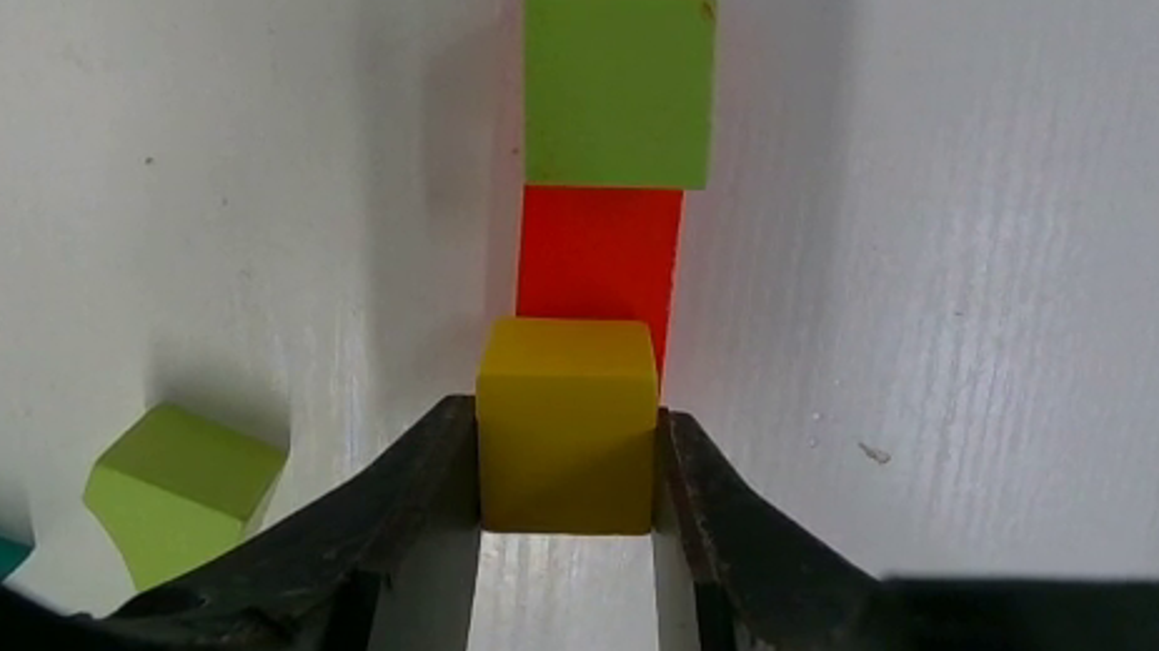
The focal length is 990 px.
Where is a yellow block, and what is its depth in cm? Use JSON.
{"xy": [566, 411], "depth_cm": 13.4}
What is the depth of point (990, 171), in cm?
16.6
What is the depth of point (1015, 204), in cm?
16.7
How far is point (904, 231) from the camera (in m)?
0.168
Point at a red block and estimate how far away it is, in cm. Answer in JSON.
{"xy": [602, 256], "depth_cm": 15.6}
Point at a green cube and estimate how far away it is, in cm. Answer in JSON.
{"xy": [619, 86], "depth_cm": 12.4}
